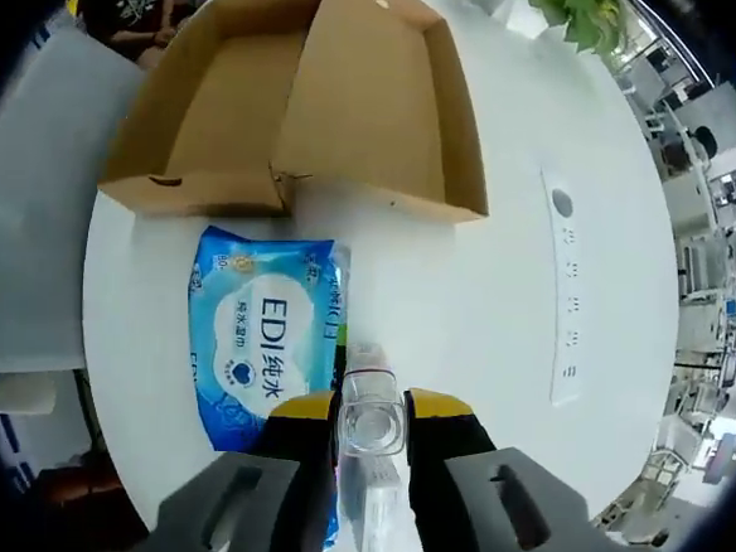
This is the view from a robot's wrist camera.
does the open brown cardboard shoe box near 308,96 sit further than 6 centimetres away from the lens
Write 1 for yes and 0 for no.
1
does the white round counter near 522,306 sit further than 34 centimetres away from the lens
Write 1 for yes and 0 for no.
0
does the surface at 241,194 sit further than 7 centimetres away from the lens
Write 1 for yes and 0 for no.
1
